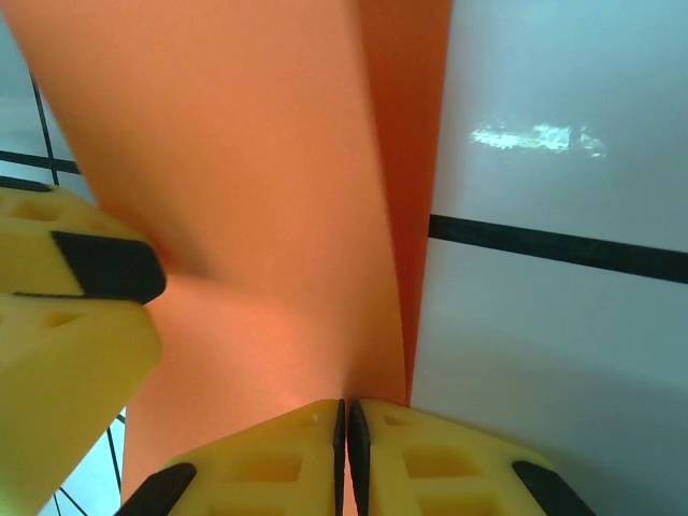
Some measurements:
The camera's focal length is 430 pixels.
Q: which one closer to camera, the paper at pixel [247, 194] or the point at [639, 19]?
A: the point at [639, 19]
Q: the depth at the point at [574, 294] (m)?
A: about 0.061 metres
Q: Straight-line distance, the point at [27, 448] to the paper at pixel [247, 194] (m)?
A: about 0.058 metres
